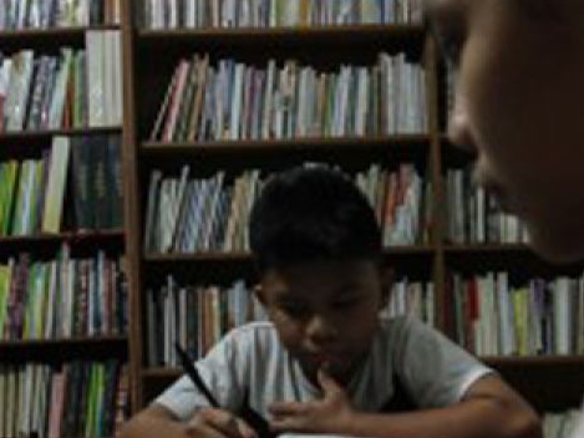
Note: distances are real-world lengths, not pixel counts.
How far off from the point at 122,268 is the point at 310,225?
1196mm

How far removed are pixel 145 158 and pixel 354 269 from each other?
4.30 feet

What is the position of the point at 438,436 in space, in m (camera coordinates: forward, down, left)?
(1.66, 0.33, -0.23)

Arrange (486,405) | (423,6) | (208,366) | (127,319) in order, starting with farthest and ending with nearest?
(127,319), (208,366), (486,405), (423,6)

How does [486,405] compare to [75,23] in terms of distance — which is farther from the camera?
[75,23]

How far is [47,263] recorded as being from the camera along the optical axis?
3.05m

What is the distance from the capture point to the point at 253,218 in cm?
218

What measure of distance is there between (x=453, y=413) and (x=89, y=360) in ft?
5.23

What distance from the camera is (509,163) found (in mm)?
571

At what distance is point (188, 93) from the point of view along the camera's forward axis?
3.09 metres

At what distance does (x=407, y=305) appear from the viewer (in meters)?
2.99

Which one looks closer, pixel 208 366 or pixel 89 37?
pixel 208 366

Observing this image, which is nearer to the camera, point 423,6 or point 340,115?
point 423,6

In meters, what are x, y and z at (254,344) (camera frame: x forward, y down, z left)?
(2.13, 0.25, 0.07)

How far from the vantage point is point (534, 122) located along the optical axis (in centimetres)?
55

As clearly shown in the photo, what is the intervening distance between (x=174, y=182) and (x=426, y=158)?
0.71m

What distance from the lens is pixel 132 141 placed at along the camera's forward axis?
2978 mm

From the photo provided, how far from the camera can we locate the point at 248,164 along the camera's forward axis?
124 inches

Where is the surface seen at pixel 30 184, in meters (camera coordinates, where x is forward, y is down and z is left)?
(3.06, -0.09, 0.73)

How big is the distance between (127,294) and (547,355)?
1.16 metres

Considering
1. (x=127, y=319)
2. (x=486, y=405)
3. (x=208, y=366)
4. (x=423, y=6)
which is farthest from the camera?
(x=127, y=319)

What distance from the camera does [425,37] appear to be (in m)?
3.01

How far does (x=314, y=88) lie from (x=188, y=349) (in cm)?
80
